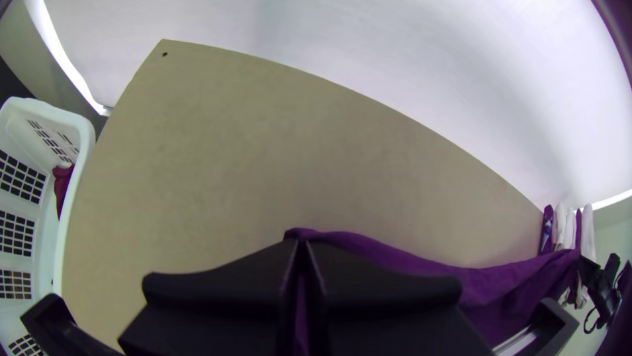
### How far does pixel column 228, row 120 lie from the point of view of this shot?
0.204 m

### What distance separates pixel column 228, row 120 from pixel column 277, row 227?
0.112 m

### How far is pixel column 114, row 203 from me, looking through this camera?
0.149 m

